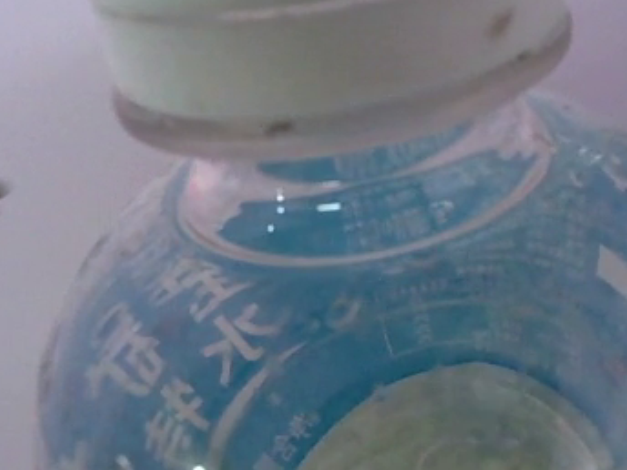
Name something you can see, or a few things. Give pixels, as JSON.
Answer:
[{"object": "clear plastic bottle", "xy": [409, 365]}]

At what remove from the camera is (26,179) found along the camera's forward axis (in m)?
0.34

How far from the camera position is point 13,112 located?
0.32 meters

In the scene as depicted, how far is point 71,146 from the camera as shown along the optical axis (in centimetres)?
33.3

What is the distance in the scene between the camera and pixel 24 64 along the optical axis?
0.31 metres

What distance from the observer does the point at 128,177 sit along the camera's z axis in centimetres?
34.9

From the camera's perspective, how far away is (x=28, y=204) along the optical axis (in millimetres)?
347
